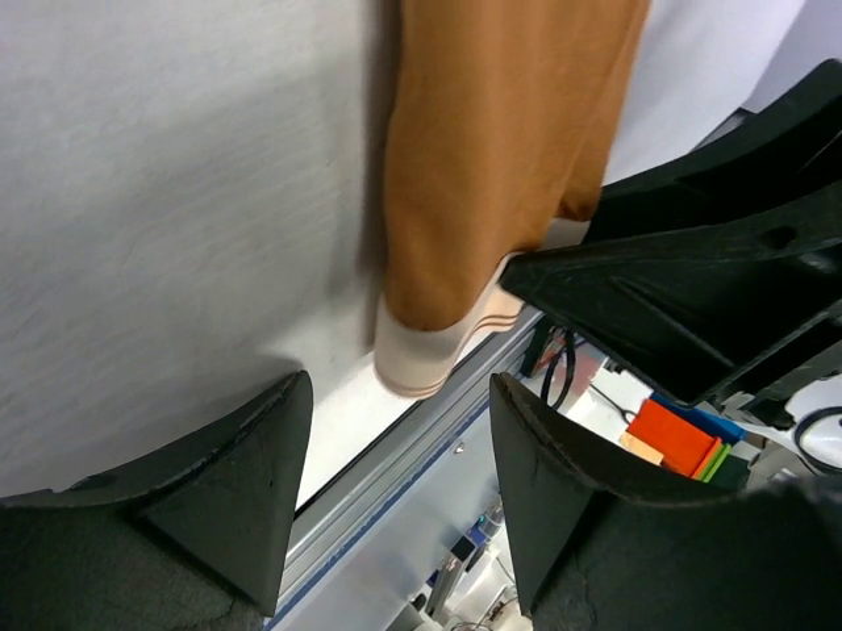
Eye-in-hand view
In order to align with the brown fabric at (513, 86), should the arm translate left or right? Right, that's it.
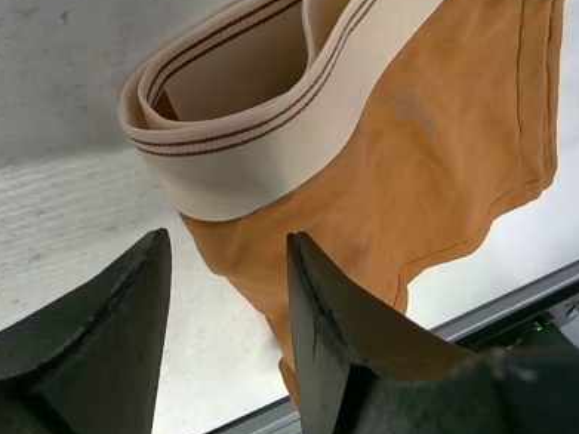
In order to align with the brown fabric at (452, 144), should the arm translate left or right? Right, that's it.
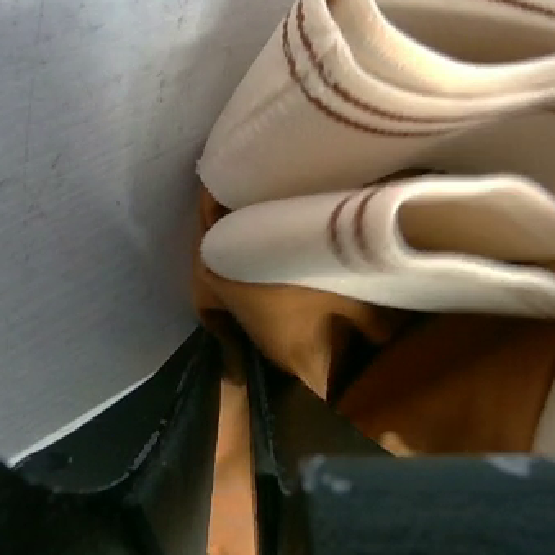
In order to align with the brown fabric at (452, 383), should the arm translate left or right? Right, that's it.
